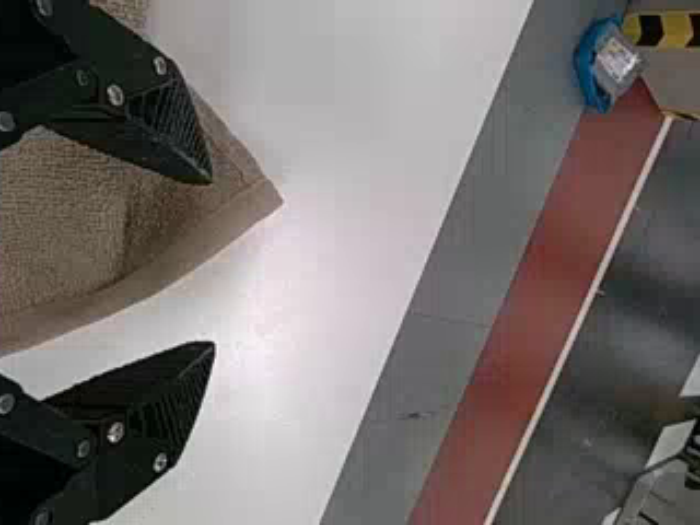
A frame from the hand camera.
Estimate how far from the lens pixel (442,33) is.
Around 0.284m.
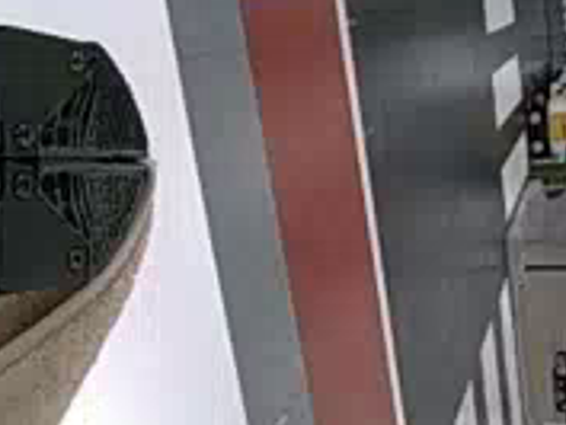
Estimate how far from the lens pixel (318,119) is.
Around 2.741m.
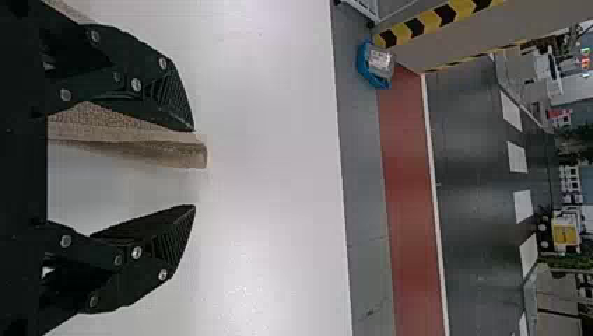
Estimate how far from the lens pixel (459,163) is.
Around 3.340m.
